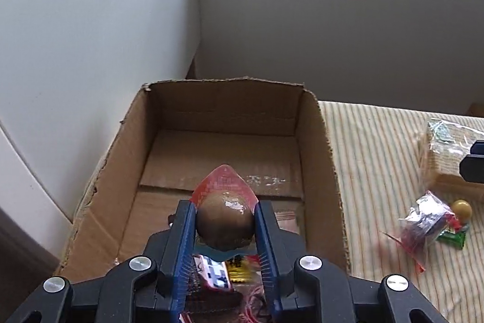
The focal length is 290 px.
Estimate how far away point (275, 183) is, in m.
0.257
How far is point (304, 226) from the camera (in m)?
0.224
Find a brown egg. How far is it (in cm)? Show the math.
Position in the image: (225, 225)
Opposite edges: (225, 191), (225, 251)
Apparent size = 251 - 191 = 60 px
Actual size ~ 2.4 cm
Depth = focal length * actual size / apparent size = 290 * 2.4 / 60 = 11.6 cm
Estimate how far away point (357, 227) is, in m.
0.226
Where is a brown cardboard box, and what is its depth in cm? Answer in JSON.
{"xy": [178, 128], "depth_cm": 30.7}
